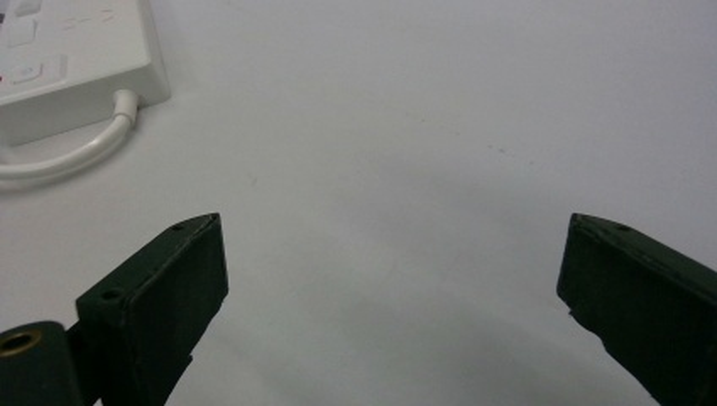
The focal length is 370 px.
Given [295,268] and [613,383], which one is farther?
[295,268]

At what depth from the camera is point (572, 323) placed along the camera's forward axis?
12.0cm

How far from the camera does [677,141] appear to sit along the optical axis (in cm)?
17.0

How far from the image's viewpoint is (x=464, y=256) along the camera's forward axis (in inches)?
5.48

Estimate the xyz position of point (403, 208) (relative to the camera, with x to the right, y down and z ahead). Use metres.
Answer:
(0.019, 0.003, 0.155)

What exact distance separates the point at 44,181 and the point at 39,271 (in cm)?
5.6

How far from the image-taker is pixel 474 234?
0.145m

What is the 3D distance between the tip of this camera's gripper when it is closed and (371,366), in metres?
0.046

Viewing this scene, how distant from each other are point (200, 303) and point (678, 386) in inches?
3.53

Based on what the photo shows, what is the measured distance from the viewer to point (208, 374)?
11.8cm

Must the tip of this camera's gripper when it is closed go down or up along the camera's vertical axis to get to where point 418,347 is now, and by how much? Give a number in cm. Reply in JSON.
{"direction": "down", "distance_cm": 4.0}

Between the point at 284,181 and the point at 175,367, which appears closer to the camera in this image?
the point at 175,367

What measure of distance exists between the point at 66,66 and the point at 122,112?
4.3 cm

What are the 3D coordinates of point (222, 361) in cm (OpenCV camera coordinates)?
(-4.5, 5.2, 12.0)

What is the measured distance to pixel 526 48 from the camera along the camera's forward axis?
22.7 cm

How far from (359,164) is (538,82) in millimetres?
117

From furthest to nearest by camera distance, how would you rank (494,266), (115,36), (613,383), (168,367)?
(115,36)
(494,266)
(613,383)
(168,367)

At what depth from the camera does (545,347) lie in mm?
116

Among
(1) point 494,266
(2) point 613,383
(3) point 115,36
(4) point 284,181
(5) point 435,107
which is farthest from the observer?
(3) point 115,36

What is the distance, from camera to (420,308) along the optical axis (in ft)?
0.418

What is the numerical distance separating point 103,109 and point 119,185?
58mm

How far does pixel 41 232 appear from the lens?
0.159m

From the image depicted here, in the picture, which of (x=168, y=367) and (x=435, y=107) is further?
(x=435, y=107)

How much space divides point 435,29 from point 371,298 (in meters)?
0.197

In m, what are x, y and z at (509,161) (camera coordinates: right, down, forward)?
(0.069, -0.019, 0.168)

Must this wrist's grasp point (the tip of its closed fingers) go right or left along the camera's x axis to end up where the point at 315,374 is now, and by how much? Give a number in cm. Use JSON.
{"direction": "left", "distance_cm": 2.2}

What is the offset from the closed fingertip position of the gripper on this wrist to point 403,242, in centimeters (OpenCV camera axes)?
(0.9, 0.9, 3.2)
